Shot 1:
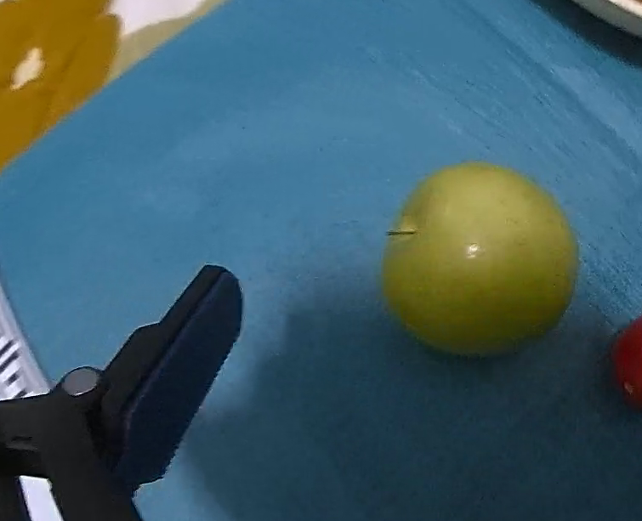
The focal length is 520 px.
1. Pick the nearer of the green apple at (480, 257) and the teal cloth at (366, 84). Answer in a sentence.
That would be the green apple.
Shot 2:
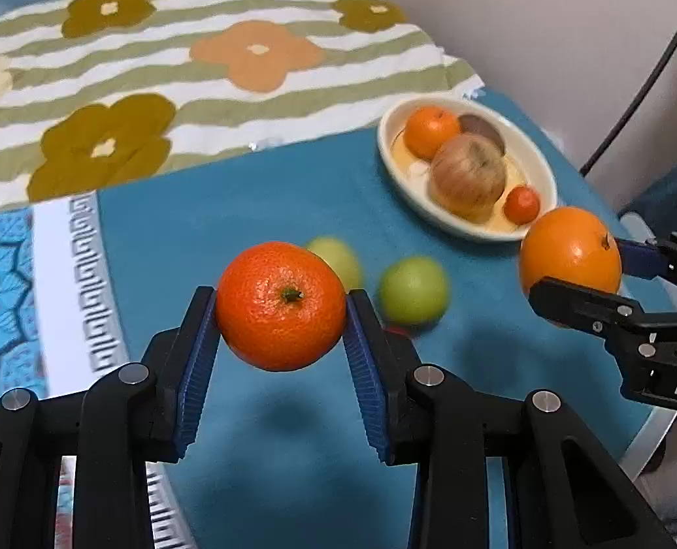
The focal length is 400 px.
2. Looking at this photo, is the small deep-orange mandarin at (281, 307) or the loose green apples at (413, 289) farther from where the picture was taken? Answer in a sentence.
It would be the loose green apples.
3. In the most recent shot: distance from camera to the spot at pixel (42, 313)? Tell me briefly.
Close to 9.5 in.
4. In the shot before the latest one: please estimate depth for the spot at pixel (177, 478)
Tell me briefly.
6.5 in from the camera.
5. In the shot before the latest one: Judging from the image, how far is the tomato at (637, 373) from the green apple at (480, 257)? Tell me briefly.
Roughly 2.6 in.
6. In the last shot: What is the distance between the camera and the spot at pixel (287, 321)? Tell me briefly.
4.1 in.
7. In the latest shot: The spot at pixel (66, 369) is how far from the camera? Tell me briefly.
Approximately 9.1 in.
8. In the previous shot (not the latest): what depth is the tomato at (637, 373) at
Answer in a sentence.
The tomato at (637, 373) sits about 5.3 in away.
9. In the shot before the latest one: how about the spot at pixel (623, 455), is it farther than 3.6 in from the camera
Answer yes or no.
Yes
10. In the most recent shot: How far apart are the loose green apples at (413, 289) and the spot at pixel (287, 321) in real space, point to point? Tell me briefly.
Approximately 7.1 in.
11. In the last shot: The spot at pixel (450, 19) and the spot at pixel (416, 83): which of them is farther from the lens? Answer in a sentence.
My answer is the spot at pixel (450, 19).
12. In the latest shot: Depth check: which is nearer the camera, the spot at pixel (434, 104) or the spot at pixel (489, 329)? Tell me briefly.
The spot at pixel (489, 329).
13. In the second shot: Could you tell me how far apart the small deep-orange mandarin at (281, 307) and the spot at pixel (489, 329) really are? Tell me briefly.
Close to 10.3 in.
